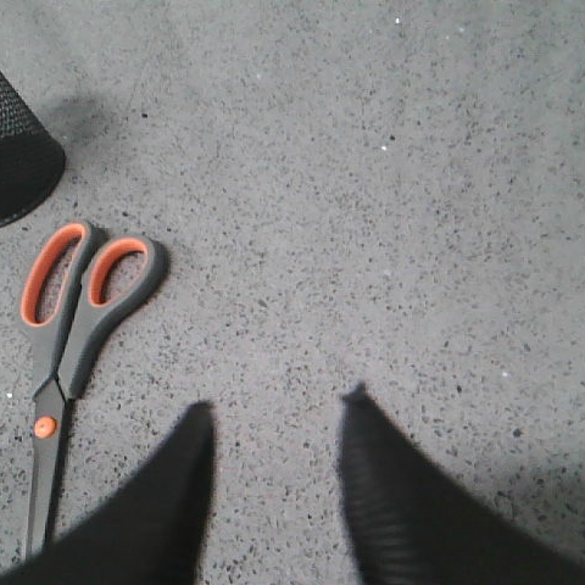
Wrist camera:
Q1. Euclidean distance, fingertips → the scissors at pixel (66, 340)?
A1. about 21.5 centimeters

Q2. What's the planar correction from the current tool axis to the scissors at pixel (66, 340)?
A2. left: 10.7 centimeters, down: 6.4 centimeters

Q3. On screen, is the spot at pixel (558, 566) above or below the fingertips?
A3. below

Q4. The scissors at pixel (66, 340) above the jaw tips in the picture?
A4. yes

